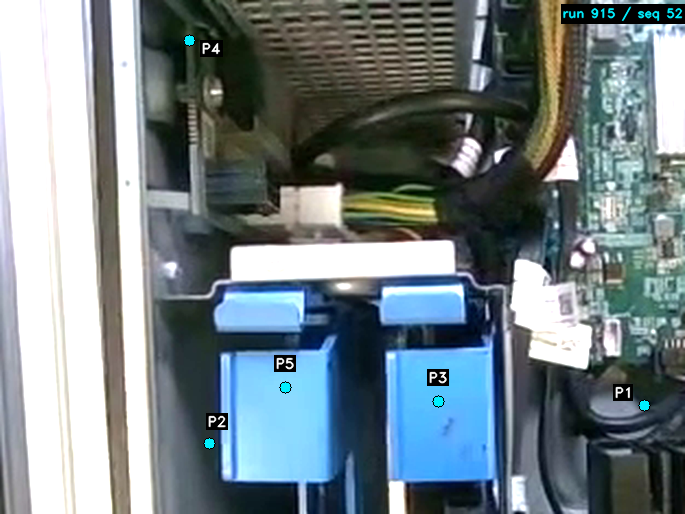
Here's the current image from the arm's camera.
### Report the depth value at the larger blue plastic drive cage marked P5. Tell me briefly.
Close to 0.172 m.

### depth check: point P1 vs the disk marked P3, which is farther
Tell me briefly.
Point P1, it's more distant.

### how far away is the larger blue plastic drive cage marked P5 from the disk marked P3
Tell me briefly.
Best guess: 0.031 m.

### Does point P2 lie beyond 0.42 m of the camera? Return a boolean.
false

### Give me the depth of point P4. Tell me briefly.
Maybe 0.192 m.

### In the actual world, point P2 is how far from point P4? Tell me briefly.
I'd say 0.087 m.

